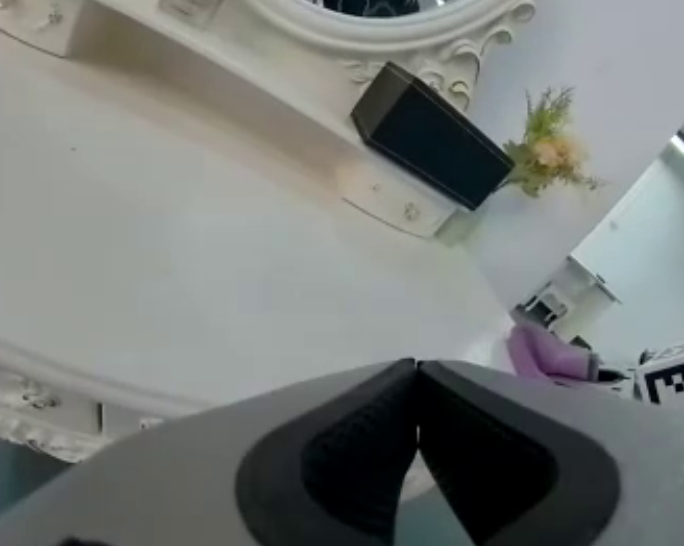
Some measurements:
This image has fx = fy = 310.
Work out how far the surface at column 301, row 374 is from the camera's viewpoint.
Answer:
21.4 centimetres.
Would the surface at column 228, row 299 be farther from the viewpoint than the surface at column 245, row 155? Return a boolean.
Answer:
False
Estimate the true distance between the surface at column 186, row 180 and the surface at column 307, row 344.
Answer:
18.1 centimetres.
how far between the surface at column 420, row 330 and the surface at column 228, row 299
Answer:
19.2 centimetres.
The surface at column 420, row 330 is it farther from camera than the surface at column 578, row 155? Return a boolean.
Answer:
False
